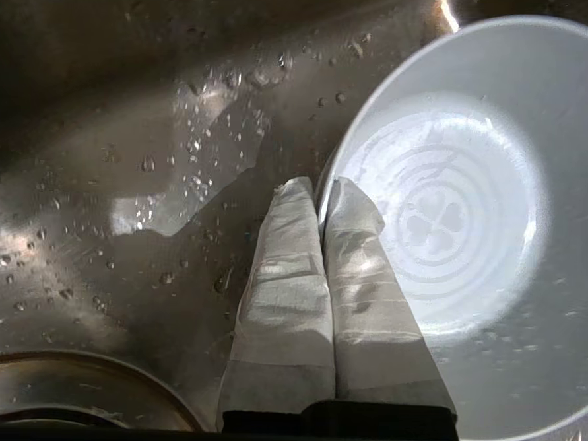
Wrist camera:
Query: How far away from the viewer does pixel 84,302 sit? Reply in plain English.
Result: Maybe 13.4 centimeters.
Query: How far away from the viewer does pixel 49,371 sit? Reply in plain English.
Result: Maybe 12.6 centimeters.
Query: How far away from the viewer does pixel 51,397 sit? Reply in plain English.
Result: Maybe 12.6 centimeters.
Query: How far away from the viewer does pixel 503,6 sit? Reply in plain English.
Result: Maybe 19.3 centimeters.
Query: How far away from the viewer does pixel 63,309 sit? Reply in plain English.
Result: Maybe 13.1 centimeters.
Query: How far away from the viewer does pixel 88,312 sit? Reply in plain English.
Result: Maybe 13.4 centimeters.
